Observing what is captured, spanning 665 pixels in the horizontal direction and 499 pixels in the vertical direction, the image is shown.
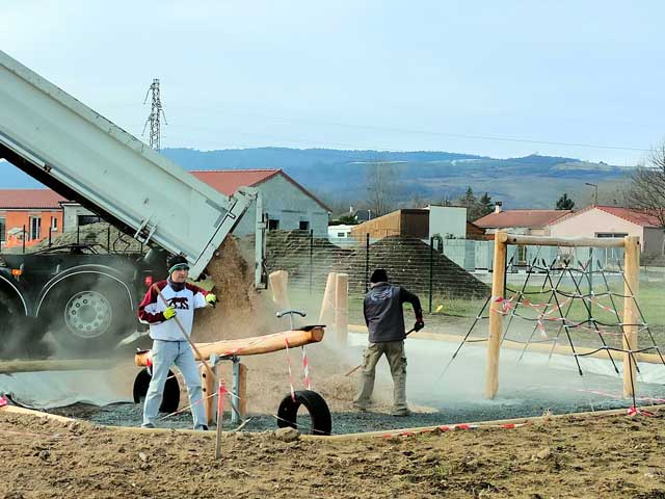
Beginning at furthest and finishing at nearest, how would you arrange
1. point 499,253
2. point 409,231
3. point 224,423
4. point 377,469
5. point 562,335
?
point 409,231 → point 562,335 → point 499,253 → point 224,423 → point 377,469

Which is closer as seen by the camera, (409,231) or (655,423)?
(655,423)

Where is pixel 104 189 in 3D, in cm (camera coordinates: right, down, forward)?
(-304, -80, 1211)

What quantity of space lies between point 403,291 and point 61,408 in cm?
398

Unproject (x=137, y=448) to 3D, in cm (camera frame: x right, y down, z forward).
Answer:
(-150, 153, 698)

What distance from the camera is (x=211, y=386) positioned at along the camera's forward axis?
8.86 m

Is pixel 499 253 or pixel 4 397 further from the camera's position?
pixel 499 253

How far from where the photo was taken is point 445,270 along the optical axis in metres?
28.4

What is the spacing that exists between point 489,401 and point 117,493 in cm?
611

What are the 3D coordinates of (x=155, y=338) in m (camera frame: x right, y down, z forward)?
(-1.64, 0.82, 8.40)

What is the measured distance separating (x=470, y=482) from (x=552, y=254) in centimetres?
3376

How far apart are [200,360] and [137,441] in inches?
57.6

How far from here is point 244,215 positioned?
12164 millimetres

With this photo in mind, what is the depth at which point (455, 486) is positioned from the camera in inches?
246

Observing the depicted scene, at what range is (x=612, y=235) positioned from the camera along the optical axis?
6681 centimetres

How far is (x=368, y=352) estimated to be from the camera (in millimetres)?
10359

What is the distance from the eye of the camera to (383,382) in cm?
1218

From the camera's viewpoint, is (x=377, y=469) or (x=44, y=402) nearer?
(x=377, y=469)

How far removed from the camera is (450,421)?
31.0 feet

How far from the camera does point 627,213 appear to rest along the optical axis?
73812 millimetres

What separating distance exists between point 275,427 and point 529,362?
6494mm

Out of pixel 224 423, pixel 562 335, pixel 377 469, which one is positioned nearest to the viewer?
pixel 377 469

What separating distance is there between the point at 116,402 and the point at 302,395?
3.07 meters
